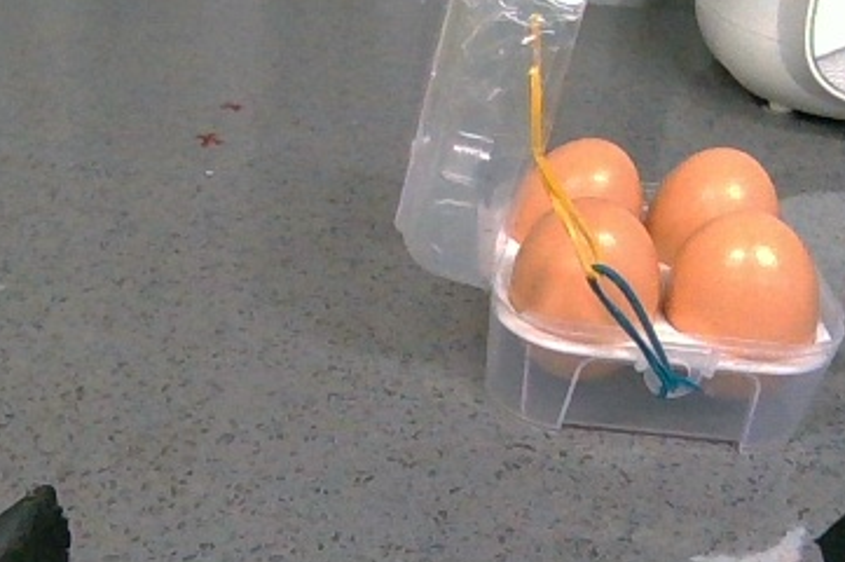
### How wide must the gripper open to fit around the egg at (743, 286)?
4 cm

